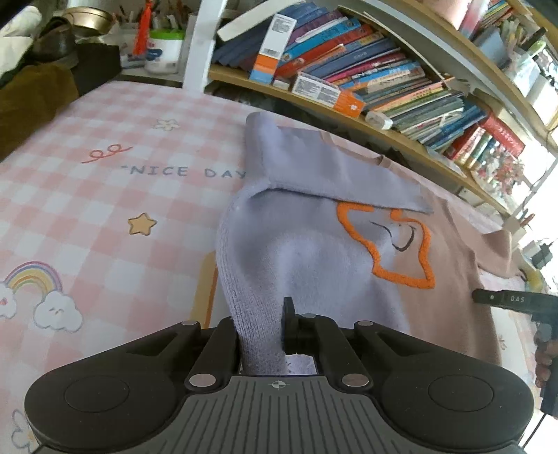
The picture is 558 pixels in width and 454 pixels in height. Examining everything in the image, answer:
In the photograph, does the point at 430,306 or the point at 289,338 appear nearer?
the point at 289,338

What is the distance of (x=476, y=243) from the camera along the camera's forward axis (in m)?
0.399

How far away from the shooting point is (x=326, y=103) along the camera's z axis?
456mm

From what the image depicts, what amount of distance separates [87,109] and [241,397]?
1.468 feet

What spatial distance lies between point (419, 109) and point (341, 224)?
440mm

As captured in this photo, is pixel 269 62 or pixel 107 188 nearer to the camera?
pixel 107 188

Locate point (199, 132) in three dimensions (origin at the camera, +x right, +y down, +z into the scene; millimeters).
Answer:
(-110, -148, 323)

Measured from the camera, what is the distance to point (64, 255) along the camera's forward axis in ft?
0.511

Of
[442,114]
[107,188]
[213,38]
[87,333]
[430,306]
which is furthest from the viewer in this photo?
[442,114]

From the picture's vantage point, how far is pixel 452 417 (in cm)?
3.8

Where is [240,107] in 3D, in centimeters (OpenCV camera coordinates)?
(-6.9, -23.5, 41.5)

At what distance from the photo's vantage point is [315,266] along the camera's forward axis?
0.207 meters

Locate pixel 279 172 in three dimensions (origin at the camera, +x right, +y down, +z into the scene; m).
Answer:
(-0.001, -0.076, 0.282)

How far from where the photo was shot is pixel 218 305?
18.3 cm

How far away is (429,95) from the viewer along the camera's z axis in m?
0.460

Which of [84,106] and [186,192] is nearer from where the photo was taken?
[186,192]

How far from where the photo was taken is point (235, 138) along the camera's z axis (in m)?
0.338

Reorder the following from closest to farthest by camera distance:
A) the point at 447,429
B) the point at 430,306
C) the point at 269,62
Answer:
the point at 447,429 → the point at 430,306 → the point at 269,62

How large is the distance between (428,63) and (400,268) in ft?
1.424

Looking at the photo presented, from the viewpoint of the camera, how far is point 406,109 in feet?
1.610

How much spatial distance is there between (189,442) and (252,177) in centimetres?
25.7

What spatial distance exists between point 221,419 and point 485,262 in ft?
1.676

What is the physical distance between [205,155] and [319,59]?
0.345 meters
